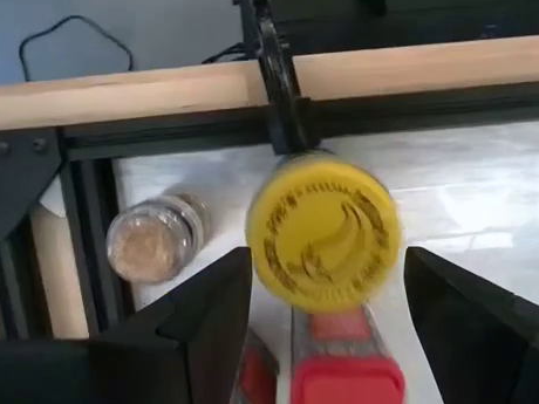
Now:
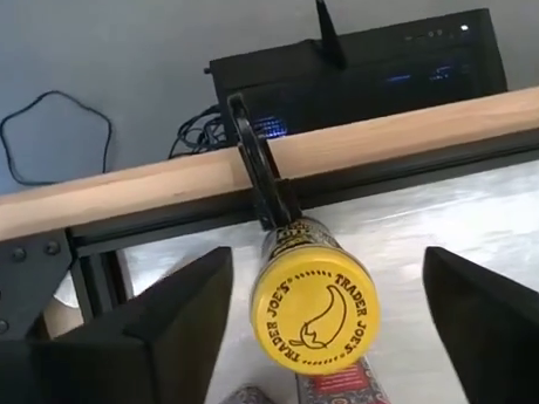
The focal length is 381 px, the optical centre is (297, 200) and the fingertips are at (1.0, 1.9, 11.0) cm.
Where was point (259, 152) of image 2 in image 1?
[281, 63]
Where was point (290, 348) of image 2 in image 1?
[287, 274]
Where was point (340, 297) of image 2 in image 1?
[356, 220]
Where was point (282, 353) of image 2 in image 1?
[278, 279]
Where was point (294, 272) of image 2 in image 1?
[305, 184]
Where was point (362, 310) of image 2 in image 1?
[380, 241]
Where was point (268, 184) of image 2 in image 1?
[287, 102]
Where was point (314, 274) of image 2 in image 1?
[329, 189]
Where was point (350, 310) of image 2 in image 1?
[366, 238]
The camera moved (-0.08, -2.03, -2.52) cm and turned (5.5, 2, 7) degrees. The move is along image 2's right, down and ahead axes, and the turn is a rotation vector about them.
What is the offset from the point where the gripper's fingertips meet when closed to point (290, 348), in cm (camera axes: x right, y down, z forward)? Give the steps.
Match in image 1: (287, 274)
Lens distortion: small
With the camera's turn undone = (287, 274) rotated by (-5.5, -2, -7) degrees = (285, 314)
Parallax in y = 314 - 348 = -34 px
Pixels from centre = 314 - 200 = 114 px
Depth = (focal length × move down - pixels from centre × move ahead) / parallax = (381 × (-2.03) - 114 × (-2.52)) / (-34) = (-773.43 - (-287.28)) / (-34) = -486.15 / (-34) = 14.3 cm
Right of the camera = (x - centre x) × depth / focal length = (290 - 297) × 14.3 / 381 = -0.3 cm
Down from the camera = (y - centre y) × depth / focal length = (348 - 200) × 14.3 / 381 = 5.6 cm
Offset = (right, down, depth) - fingertips = (-0.3, 5.6, 14.3) - (1.0, 1.9, 11.0) = (-1.3, 3.7, 3.3) cm
Between the fingers? no
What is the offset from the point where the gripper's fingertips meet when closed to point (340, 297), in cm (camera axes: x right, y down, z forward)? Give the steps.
Match in image 1: (356, 220)
Lens distortion: small
With the camera's turn undone = (356, 220) rotated by (-5.5, -2, -7) degrees = (347, 250)
Parallax in y = 250 - 297 = -47 px
Pixels from centre = 250 - 200 = 50 px
Depth = (focal length × move down - pixels from centre × move ahead) / parallax = (381 × (-2.03) - 50 × (-2.52)) / (-47) = (-773.43 - (-126)) / (-47) = -647.43 / (-47) = 13.8 cm
Right of the camera = (x - centre x) × depth / focal length = (340 - 297) × 13.8 / 381 = 1.6 cm
Down from the camera = (y - centre y) × depth / focal length = (297 - 200) × 13.8 / 381 = 3.5 cm
Offset = (right, down, depth) - fingertips = (1.6, 3.5, 13.8) - (1.0, 1.9, 11.0) = (0.6, 1.6, 2.8) cm
Between the fingers? no
